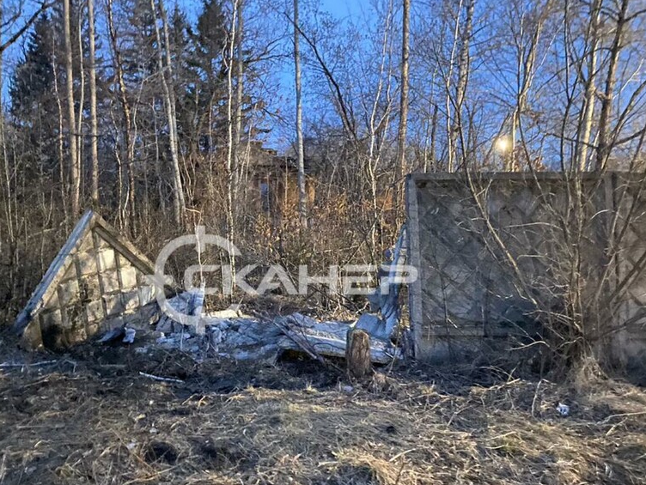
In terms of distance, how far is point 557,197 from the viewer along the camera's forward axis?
530 cm

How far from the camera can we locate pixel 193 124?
46.8ft

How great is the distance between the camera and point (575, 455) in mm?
3457

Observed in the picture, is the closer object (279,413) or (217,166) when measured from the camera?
(279,413)

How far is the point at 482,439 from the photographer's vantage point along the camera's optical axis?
3630 mm

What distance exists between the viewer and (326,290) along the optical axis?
27.1ft

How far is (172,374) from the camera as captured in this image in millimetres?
4962

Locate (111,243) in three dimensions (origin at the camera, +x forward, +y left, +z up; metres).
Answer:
(6.69, 2.44, -0.01)

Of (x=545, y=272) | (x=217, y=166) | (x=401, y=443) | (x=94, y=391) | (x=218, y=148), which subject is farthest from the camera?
(x=218, y=148)

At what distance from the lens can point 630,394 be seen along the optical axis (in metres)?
4.46

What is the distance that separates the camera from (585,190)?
5193 mm

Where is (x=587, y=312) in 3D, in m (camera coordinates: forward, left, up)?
(4.79, -2.07, -0.55)

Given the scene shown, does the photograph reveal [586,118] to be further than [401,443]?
Yes

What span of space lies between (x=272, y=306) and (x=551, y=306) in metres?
3.78

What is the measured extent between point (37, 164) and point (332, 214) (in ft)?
31.8

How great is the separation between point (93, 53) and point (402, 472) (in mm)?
13012

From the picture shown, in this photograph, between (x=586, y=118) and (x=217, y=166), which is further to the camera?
(x=217, y=166)

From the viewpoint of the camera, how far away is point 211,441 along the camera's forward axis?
3.43 m

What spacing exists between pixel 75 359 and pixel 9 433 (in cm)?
194

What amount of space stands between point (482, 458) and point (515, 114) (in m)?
3.13

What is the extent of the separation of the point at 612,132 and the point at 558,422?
2333 mm

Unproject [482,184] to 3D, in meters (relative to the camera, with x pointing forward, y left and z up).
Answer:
(5.32, -1.38, 0.50)

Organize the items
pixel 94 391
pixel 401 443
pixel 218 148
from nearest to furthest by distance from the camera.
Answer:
pixel 401 443 < pixel 94 391 < pixel 218 148
